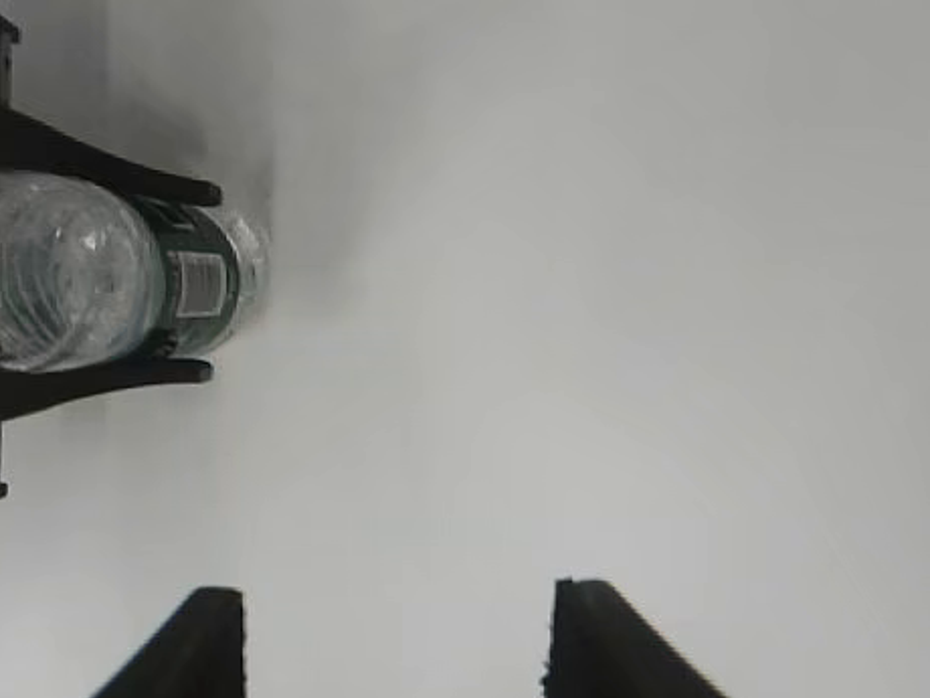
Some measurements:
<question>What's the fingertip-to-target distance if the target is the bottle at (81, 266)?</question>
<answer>~20.4 cm</answer>
